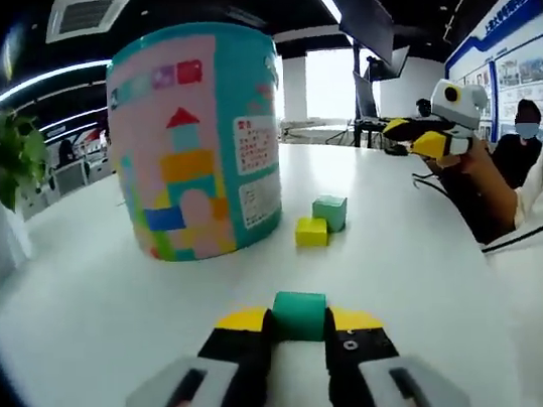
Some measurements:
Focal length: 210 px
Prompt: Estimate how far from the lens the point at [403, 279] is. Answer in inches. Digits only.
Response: 5.3

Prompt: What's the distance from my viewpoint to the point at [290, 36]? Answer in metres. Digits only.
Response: 3.381

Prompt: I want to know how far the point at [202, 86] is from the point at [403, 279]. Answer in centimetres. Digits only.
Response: 21.3

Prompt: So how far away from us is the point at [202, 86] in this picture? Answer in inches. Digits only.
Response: 5.3

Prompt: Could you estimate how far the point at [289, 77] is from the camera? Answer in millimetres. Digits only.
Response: 4433

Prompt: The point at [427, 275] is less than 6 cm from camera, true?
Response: no

